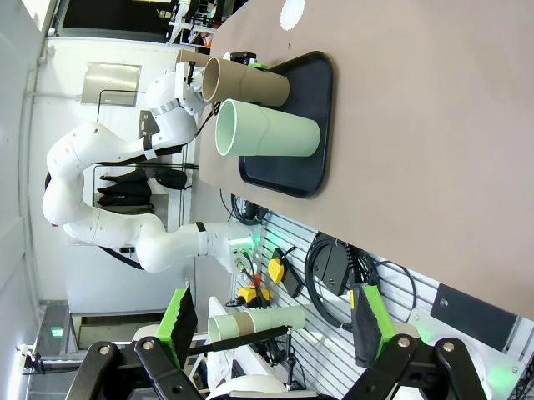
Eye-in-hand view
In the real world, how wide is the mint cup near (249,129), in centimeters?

7.4

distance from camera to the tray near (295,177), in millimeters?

563

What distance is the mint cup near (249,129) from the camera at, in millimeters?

420

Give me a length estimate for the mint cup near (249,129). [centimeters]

17.2

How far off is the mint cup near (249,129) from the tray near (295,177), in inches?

6.8

